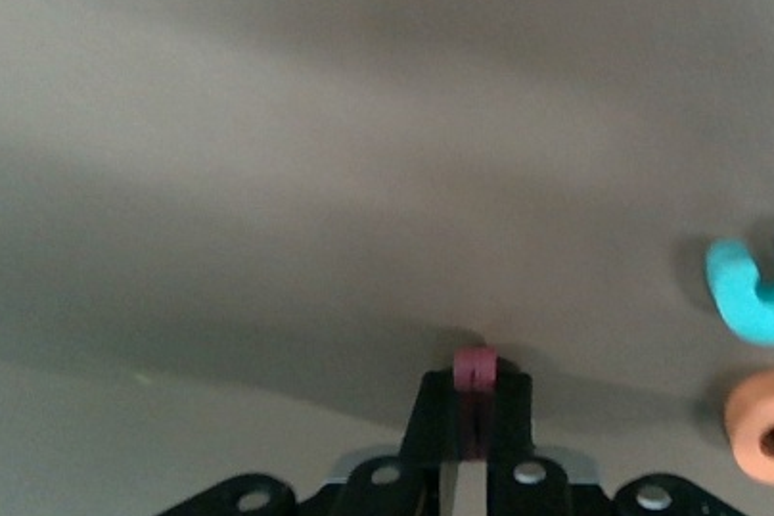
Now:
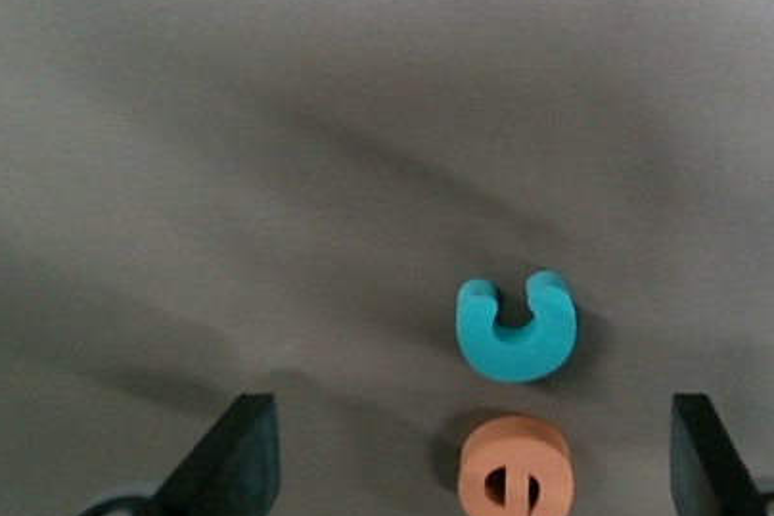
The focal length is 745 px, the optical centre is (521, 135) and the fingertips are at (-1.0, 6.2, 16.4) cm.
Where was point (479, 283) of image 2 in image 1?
[728, 244]
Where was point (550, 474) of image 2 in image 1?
out of view
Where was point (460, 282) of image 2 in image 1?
[705, 242]
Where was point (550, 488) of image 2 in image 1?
out of view
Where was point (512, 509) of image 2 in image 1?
out of view
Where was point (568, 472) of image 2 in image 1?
out of view
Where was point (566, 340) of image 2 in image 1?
out of view
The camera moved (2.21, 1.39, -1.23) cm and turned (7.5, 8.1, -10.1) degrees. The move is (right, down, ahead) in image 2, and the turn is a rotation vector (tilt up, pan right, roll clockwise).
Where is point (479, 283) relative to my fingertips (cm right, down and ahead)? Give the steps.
Match in image 1: (728, 244)
Lens distortion: small
Corrected for the turn = (728, 244) rotated by (-7.5, -8.1, 10.1) degrees = (592, 367)
Shift in x = 592 - 479 = 113 px
Pixels from centre = 592 - 521 = 71 px
Depth = (focal length * move right - pixels from centre * move ahead) / shift = (745 * 2.21 - 71 * (-1.23)) / 113 = (1646.45 - (-87.33)) / 113 = 1733.78 / 113 = 15.3 cm
Right of the camera = (x - centre x) * depth / focal length = (479 - 521) * 15.3 / 745 = -0.9 cm
Down from the camera = (y - centre y) * depth / focal length = (283 - 135) * 15.3 / 745 = 3.0 cm
From the fingertips = (right, down, depth) - fingertips = (-0.9, 3.0, 15.3) - (-1.0, 6.2, 16.4) = (0.1, -3.2, -1.1) cm
Between the fingers? no
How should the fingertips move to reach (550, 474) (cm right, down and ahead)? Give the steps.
Match in image 1: out of view, so can't triangulate
Depth by eye ≈ 16.1 cm
Right of the camera = (x - centre x) * depth / focal length = (550 - 521) * 16.1 / 745 = 0.6 cm
Down from the camera = (y - centre y) * depth / focal length = (474 - 135) * 16.1 / 745 = 7.3 cm
From the fingertips = (right, down, depth) - fingertips = (0.6, 7.3, 16.1) - (-1.0, 6.2, 16.4) = (1.6, 1.1, -0.3) cm
Between the fingers? maybe
